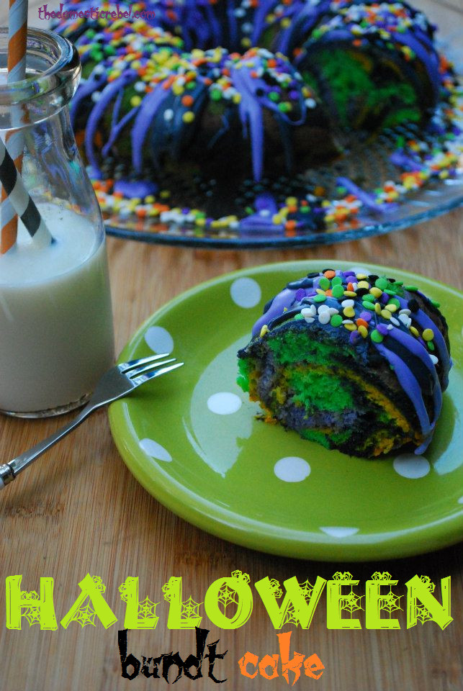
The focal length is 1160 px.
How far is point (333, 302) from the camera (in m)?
0.524
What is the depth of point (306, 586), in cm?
48.5
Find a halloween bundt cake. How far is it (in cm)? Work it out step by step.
Pixel: (350, 362)
Opposite edges: (250, 340), (446, 382)
Size in pixels = √((446 − 250)² + (382 − 340)²) = 200 px
True size ≈ 9.0 cm
Depth = focal length × true size ÷ size in pixels = 1160 × 9.0 ÷ 200 = 52.2 cm
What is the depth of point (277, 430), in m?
0.544
